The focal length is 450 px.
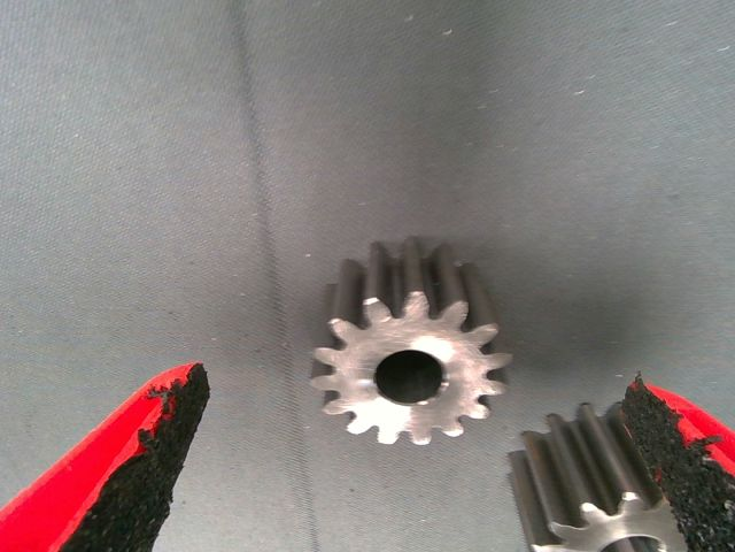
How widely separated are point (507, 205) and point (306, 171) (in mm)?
44

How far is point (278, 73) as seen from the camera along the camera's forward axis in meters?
0.084

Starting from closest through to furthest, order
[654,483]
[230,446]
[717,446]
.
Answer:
[717,446], [654,483], [230,446]

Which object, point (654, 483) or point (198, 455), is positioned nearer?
point (654, 483)

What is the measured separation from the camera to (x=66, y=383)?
0.121 meters

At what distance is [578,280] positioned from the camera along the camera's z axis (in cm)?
10.8

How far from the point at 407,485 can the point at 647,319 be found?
8.8 centimetres

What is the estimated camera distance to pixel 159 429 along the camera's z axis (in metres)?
0.075

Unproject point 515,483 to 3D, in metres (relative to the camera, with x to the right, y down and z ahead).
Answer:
(0.041, 0.060, 0.132)

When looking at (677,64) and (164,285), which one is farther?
(164,285)

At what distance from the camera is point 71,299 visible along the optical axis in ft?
0.353

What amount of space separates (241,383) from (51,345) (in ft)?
0.161

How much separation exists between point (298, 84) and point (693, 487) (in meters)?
0.100

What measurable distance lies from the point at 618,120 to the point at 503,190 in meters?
0.026

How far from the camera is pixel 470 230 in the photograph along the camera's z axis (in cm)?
10.1

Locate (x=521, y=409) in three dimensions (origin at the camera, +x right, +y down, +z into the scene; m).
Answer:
(0.042, 0.037, 0.129)

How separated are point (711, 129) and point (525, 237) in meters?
0.042

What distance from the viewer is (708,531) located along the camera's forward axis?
0.071 m

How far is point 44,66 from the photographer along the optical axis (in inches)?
3.21

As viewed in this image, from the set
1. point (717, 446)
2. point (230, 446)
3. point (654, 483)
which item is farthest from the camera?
point (230, 446)

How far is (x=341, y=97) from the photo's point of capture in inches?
3.40

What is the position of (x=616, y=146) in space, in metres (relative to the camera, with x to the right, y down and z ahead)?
(0.050, -0.028, 0.092)

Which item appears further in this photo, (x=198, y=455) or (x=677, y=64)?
(x=198, y=455)
